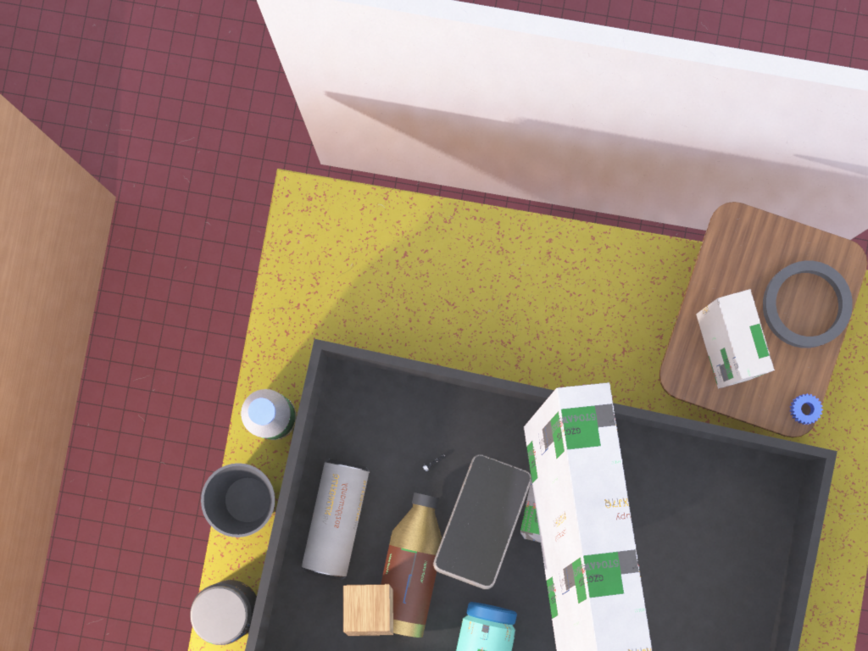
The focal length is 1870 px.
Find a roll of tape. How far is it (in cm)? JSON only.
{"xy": [831, 280], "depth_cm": 213.2}
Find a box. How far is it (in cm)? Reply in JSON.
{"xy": [734, 339], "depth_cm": 197.5}
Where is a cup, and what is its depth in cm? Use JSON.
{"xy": [237, 500], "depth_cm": 220.5}
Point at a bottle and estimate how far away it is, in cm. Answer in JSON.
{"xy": [269, 414], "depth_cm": 207.5}
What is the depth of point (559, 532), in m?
2.000
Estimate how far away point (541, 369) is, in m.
2.220
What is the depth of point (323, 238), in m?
2.236
